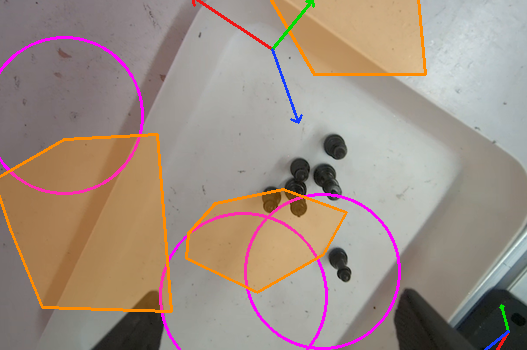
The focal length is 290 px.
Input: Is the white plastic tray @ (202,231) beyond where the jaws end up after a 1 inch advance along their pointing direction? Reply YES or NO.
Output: YES
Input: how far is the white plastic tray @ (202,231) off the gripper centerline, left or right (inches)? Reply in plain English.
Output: To be in line with the white plastic tray @ (202,231), the fingertips should slide 1.9 inches left.
